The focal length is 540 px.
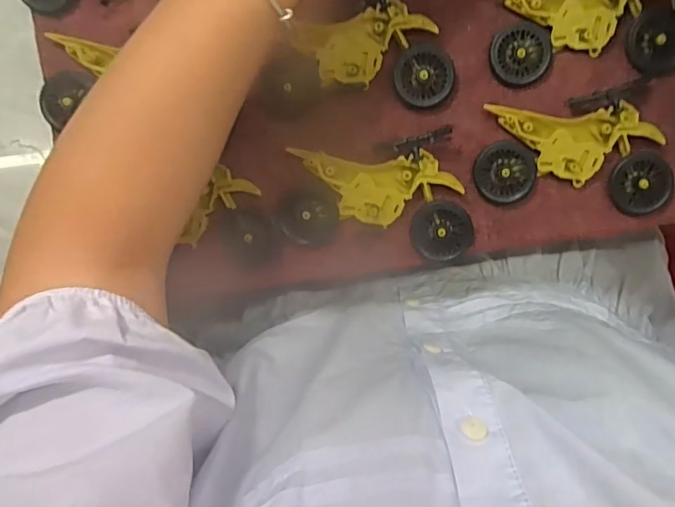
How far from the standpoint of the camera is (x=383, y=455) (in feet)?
0.738

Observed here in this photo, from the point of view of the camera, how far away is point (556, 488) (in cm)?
21.0

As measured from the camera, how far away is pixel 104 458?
0.191 meters

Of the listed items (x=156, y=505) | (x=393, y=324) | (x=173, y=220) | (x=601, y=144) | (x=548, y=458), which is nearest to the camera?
(x=156, y=505)

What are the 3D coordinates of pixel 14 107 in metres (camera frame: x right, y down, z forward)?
(-0.204, -0.095, 0.361)

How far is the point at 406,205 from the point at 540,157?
0.088 m

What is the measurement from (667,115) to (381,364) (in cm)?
23.2

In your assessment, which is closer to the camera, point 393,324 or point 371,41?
point 371,41

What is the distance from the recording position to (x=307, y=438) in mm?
235

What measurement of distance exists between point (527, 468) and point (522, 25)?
244mm

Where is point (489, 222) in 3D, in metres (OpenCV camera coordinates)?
(0.095, -0.019, 0.324)

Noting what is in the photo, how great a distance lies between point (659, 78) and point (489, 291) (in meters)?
0.175

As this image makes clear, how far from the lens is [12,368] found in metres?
0.200

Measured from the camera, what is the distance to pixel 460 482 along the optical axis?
0.713 feet

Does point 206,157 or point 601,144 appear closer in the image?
point 206,157

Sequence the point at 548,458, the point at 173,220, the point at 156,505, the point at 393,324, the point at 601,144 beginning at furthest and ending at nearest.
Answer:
the point at 393,324 > the point at 601,144 > the point at 173,220 > the point at 548,458 > the point at 156,505

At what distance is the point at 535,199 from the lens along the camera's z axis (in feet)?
1.053

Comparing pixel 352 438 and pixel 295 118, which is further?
pixel 295 118

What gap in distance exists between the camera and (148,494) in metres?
0.186

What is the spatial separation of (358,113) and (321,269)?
0.328 feet

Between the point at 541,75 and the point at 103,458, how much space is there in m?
0.290

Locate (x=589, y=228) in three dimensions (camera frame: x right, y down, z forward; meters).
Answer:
(0.159, -0.016, 0.322)

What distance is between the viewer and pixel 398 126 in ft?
1.065
